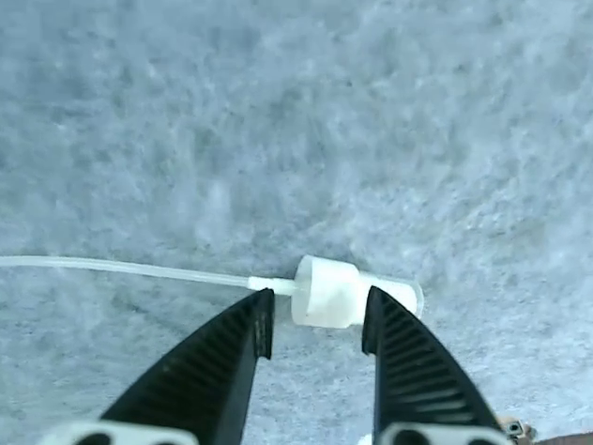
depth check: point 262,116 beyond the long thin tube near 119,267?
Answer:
no
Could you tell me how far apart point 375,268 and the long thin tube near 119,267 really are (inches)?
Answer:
around 3.4 in
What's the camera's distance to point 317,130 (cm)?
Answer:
around 11.0 cm
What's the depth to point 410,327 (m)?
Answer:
around 0.110 m
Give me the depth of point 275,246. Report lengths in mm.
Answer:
around 138 mm
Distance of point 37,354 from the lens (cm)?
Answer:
around 16.6 cm
